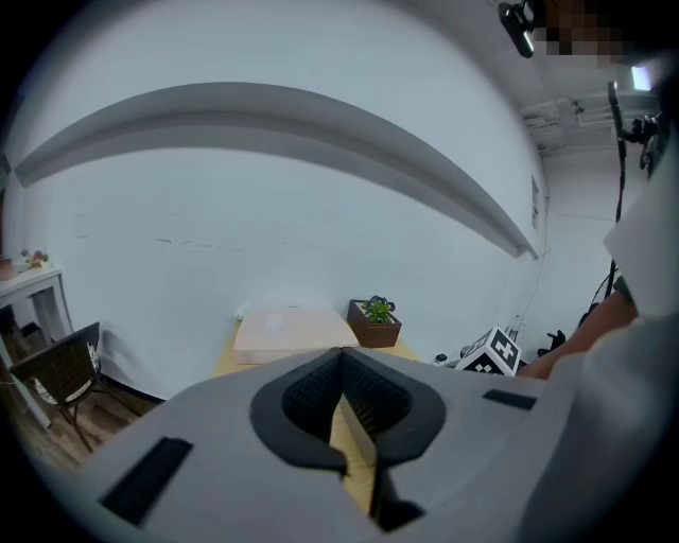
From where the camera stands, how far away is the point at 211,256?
1.517 ft

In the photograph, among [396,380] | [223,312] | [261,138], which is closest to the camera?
[396,380]

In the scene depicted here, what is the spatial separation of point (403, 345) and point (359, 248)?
41.2cm

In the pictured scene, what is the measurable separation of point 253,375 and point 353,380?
60 mm

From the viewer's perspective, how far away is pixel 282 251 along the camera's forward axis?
21.19 inches

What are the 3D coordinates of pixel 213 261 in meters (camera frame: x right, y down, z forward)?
(-0.437, -0.037, 0.468)

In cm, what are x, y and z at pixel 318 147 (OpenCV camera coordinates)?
(-7.8, -43.7, 47.9)

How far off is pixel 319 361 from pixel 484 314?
1.70m

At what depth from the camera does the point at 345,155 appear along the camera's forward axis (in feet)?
1.68

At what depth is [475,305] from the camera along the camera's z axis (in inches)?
40.70

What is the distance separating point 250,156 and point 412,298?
912 mm

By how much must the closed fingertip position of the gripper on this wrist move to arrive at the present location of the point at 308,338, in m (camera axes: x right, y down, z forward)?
(-0.096, 0.127, 0.299)

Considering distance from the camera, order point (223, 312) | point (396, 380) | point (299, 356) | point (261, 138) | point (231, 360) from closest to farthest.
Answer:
point (396, 380)
point (299, 356)
point (231, 360)
point (261, 138)
point (223, 312)

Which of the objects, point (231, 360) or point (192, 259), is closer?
point (231, 360)

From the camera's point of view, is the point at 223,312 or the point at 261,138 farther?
the point at 223,312

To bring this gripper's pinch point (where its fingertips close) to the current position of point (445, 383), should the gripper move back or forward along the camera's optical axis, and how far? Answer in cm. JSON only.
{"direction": "back", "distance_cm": 5.2}

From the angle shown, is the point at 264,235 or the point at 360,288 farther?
the point at 360,288

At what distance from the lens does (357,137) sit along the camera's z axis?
47.9 cm

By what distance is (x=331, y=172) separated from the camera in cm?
51.7

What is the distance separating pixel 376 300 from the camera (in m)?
0.54

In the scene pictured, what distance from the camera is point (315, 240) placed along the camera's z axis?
564 mm

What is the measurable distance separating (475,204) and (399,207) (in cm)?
55.4

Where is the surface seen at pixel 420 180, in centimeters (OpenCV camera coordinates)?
(36.1, -41.4, 62.5)

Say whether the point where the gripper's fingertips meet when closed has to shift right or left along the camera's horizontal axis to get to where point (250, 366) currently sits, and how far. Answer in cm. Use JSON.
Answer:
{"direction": "left", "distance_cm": 22.9}

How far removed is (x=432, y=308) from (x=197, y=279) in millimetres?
1121

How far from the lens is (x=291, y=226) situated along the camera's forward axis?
1.727 feet

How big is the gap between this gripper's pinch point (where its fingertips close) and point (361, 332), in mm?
454
